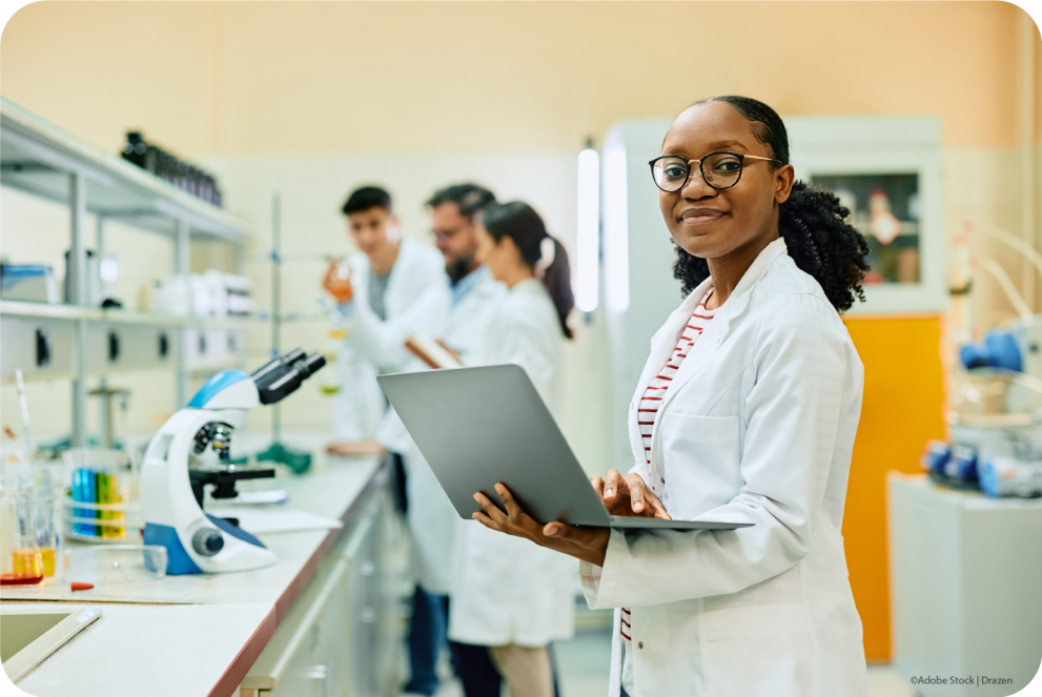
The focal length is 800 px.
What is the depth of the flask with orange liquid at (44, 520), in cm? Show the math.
Edges: (42, 463), (49, 577)
Actual size ≈ 19.6 cm
Size in pixels = √((49 - 42)² + (577 - 463)²) = 114 px
Distance = focal length × actual size / size in pixels = 800 × 19.6 / 114 = 137.5 cm
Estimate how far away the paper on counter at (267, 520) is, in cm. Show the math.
Edges: (208, 513), (342, 526)
Actual size ≈ 29.6 cm
Size in pixels = √((342 - 208)² + (526 - 513)²) = 135 px
Distance = focal length × actual size / size in pixels = 800 × 29.6 / 135 = 175.4 cm
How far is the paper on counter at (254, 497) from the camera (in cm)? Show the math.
Edges: (227, 499), (288, 499)
Actual size ≈ 15.1 cm
Size in pixels = 288 - 227 = 61 px
Distance = focal length × actual size / size in pixels = 800 × 15.1 / 61 = 198.0 cm
